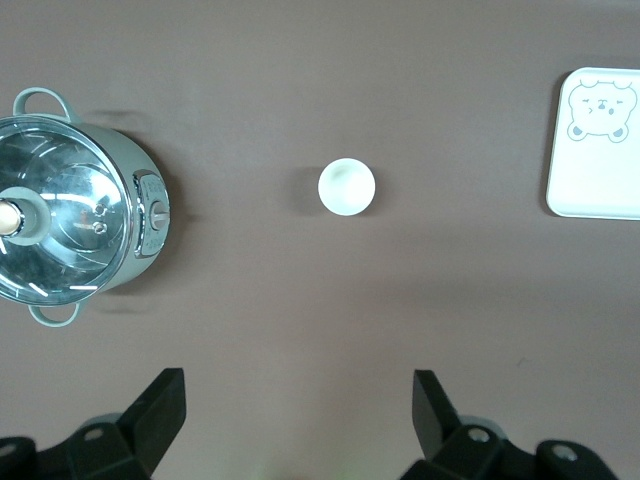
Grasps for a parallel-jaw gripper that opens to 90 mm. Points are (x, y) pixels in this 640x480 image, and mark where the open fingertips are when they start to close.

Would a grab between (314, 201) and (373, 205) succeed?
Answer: Yes

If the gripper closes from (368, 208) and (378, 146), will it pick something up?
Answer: No

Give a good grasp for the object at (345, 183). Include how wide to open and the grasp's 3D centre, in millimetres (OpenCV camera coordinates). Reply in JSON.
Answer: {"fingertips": [[340, 217], [350, 155]], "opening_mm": 90, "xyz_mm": [32, -82, 557]}

